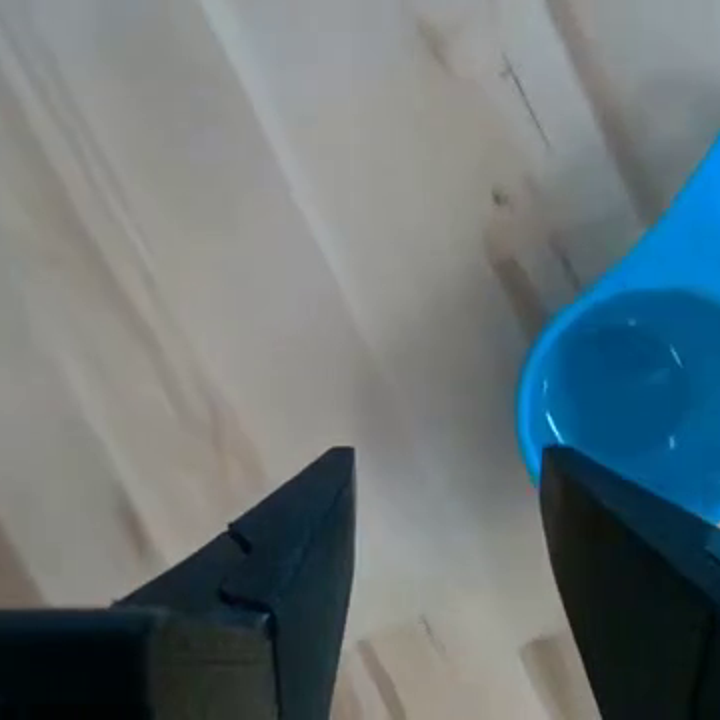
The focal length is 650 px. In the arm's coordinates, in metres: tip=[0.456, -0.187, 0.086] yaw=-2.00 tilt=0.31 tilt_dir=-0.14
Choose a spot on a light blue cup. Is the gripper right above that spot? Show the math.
Light blue cup: at (683, 381)
Where the gripper would land: (456, 404)
Gap right in the image: about 0.058 m
Gap up in the image: about 0.010 m
Image right, in the arm's axes = (cos(yaw), sin(yaw)) = (cos(-2.00), sin(-2.00)) = (-0.416, -0.909)
Image up, in the arm's axes = (-sin(yaw), cos(yaw)) = (0.909, -0.416)
Move = gap right * image right + gap up * image up = 0.058 * (-0.416, -0.909) + 0.010 * (0.909, -0.416) = (-0.015, -0.057) m
Goal = tip + move = (0.456, -0.187) + (-0.015, -0.057) = (0.441, -0.244) m
Distance to move = sqrt((-0.015)^2 + (-0.057)^2) = 0.059 m
Lined up (within 0.02 m)? 0.059 >= 0.02, so no
